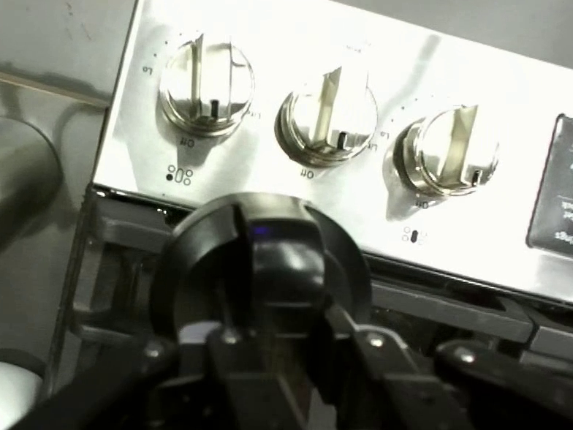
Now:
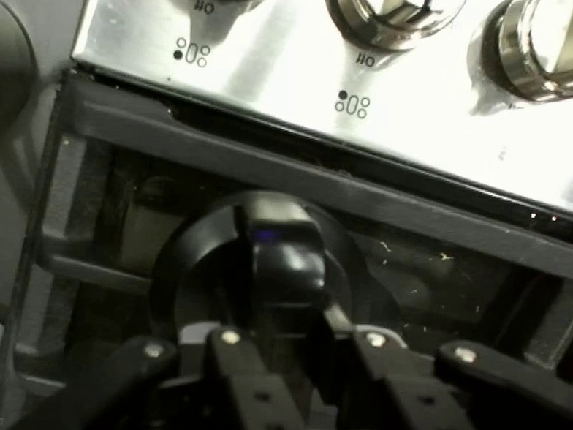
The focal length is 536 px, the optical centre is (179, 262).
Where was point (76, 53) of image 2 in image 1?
[96, 179]
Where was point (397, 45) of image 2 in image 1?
[330, 163]
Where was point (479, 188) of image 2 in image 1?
[401, 262]
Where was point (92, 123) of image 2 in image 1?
[109, 230]
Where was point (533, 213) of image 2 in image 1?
[445, 279]
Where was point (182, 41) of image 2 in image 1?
[172, 167]
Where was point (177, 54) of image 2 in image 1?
[168, 177]
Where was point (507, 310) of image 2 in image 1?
hidden
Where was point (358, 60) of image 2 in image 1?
[301, 174]
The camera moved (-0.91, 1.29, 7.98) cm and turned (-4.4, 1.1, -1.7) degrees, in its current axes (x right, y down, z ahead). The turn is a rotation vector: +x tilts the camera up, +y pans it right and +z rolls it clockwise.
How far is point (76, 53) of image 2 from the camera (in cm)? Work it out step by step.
In image 1: (96, 179)
Lens distortion: small
Without the rotation = (96, 179) rotated by (4.4, -1.1, 1.7) degrees = (87, 133)
Parallax in y = 133 - 53 = 80 px
Pixels from centre = 133 - 262 = -129 px
Depth = (focal length * move down - pixels from centre * move ahead) / parallax = (536 * 1.29 - (-129) * 7.98) / 80 = (691.44 - (-1029.42)) / 80 = 1720.86 / 80 = 21.5 cm
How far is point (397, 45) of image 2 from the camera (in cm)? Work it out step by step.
In image 1: (330, 163)
Lens distortion: small
Without the rotation = (330, 163) rotated by (4.4, -1.1, 1.7) degrees = (325, 125)
Parallax in y = 125 - 45 = 80 px
Pixels from centre = 125 - 262 = -137 px
Depth = (focal length * move down - pixels from centre * move ahead) / parallax = (536 * 1.29 - (-137) * 7.98) / 80 = (691.44 - (-1093.26)) / 80 = 1784.7 / 80 = 22.3 cm
